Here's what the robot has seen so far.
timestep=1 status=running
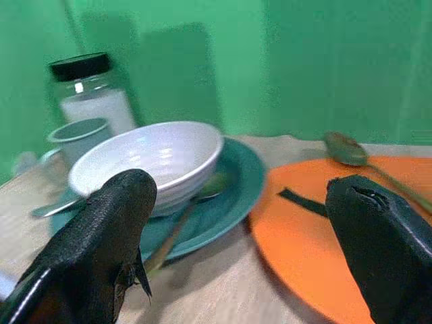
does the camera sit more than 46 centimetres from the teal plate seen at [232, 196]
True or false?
False
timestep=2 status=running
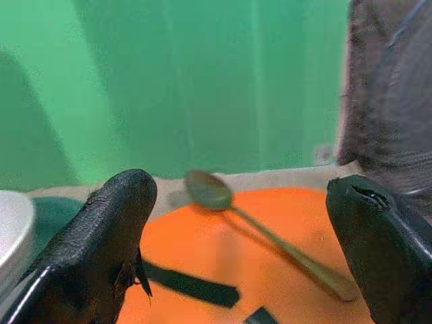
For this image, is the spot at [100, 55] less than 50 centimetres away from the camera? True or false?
True
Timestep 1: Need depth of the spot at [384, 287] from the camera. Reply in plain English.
Roughly 6.9 centimetres from the viewpoint.
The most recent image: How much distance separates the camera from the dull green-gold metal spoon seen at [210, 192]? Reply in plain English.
About 26.4 centimetres from the camera.
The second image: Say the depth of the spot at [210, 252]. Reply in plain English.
Around 22.5 centimetres.
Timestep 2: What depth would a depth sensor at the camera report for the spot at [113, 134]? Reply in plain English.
Roughly 31.5 centimetres from the viewpoint.
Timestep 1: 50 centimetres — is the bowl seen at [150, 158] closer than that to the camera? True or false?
True
